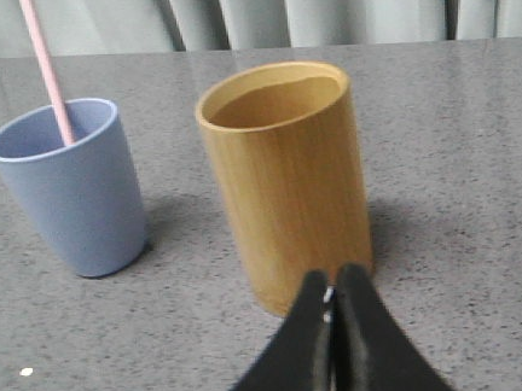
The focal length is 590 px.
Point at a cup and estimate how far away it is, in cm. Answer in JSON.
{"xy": [77, 193], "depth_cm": 36.0}
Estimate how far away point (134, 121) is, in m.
0.613
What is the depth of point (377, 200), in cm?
43.4
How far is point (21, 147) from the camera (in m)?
0.387
